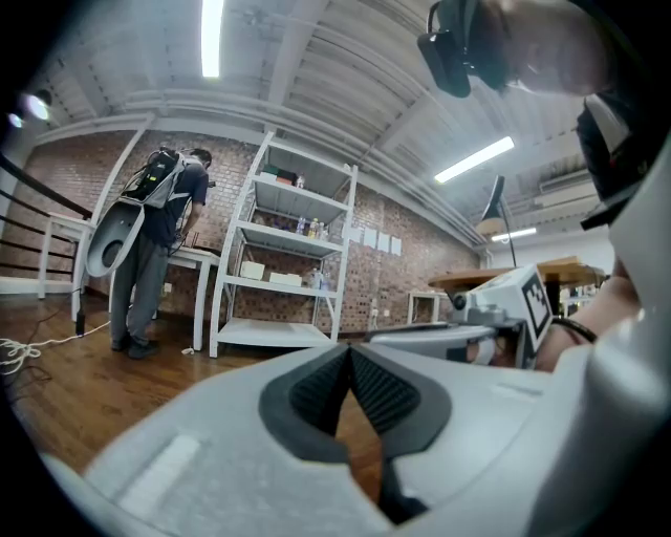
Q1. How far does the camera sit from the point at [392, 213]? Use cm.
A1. About 242.7 centimeters

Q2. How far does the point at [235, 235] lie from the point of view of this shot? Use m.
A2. About 1.472 meters

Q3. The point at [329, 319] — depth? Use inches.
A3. About 72.4 inches

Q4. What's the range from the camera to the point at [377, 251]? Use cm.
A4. About 222.8 centimeters

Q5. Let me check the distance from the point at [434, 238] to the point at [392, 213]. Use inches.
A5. About 45.8 inches

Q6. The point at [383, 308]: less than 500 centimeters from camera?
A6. Yes

